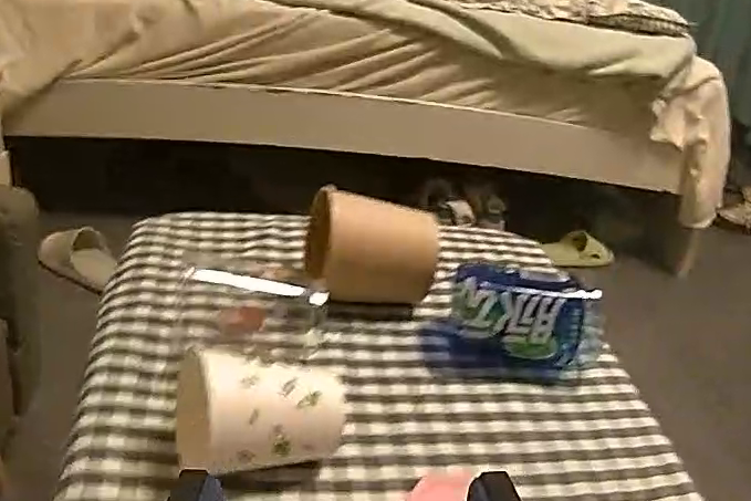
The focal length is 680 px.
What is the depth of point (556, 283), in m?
0.470
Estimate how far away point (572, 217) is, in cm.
187.4
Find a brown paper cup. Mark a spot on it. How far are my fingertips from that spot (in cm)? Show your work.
Where the fingertips would meet: pixel (338, 494), depth ≈ 13.1 cm
Brown paper cup: pixel (367, 250), depth ≈ 48.5 cm
Ahead = object depth − fingertip depth = 48.5 − 13.1 = 35.4 cm
Right of the fingertips ≈ 2.0 cm
Down from the fingertips ≈ -8.3 cm
Total distance = √(ahead² + right² + down²) = √(35.4² + 2.0² + (-8.3)²) = 36.4 cm
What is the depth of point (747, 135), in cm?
300.7
